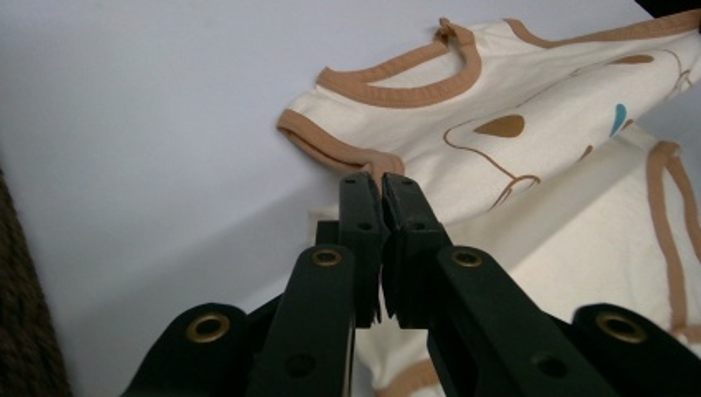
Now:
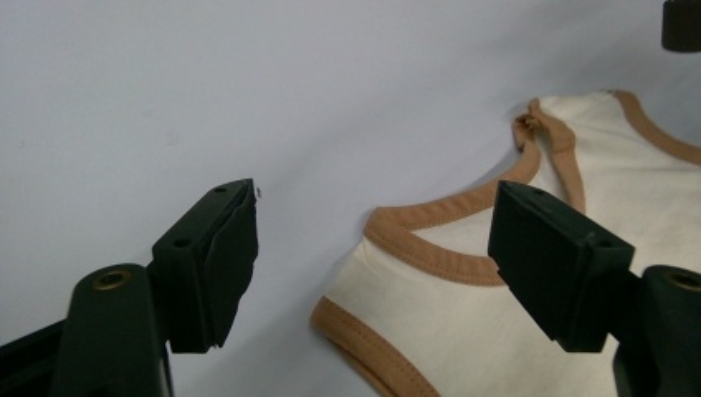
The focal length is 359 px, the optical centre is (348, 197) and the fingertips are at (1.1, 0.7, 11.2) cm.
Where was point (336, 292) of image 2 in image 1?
[296, 108]
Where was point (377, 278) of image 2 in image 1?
[323, 102]
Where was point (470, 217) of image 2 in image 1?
[392, 79]
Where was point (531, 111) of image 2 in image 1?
[443, 24]
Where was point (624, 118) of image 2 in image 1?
[511, 31]
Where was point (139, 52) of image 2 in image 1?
out of view
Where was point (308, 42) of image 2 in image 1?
out of view
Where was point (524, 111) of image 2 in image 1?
[439, 26]
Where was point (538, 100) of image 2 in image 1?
[447, 19]
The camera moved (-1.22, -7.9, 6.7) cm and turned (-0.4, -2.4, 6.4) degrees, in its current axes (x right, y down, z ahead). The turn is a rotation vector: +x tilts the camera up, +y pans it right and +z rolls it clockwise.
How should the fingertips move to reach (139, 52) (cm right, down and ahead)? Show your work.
In image 1: out of view, so can't triangulate
Estimated depth ~ 18.8 cm
Right of the camera ~ -11.1 cm
Down from the camera ~ -7.7 cm
Offset = (right, down, depth) - fingertips = (-11.1, -7.7, 18.8) - (1.1, 0.7, 11.2) = (-12.2, -8.4, 7.6) cm
If I closed now, would that point be between the fingertips? no
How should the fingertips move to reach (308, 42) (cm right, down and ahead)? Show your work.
In image 1: out of view, so can't triangulate
Estimated depth ~ 20.6 cm
Right of the camera = (x - centre x) * depth / focal length = (308 - 348) * 20.6 / 359 = -2.3 cm
Down from the camera = (y - centre y) * depth / focal length = (42 - 197) * 20.6 / 359 = -8.9 cm
Offset = (right, down, depth) - fingertips = (-2.3, -8.9, 20.6) - (1.1, 0.7, 11.2) = (-3.4, -9.6, 9.4) cm
If I closed now, would that point be between the fingertips? no
